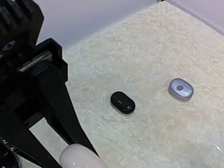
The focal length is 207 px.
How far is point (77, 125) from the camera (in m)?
0.143
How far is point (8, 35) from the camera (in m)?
0.073
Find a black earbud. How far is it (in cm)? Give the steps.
Pixel: (123, 102)
Endpoints: (111, 94), (133, 112)
Size in pixels = √((133 - 111)² + (112 - 94)²) = 28 px
True size ≈ 6.7 cm
Depth = focal length · true size / size in pixels = 207 · 6.7 / 28 = 49.5 cm
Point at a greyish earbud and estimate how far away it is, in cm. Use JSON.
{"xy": [180, 88], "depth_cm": 46.2}
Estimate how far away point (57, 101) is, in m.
0.140
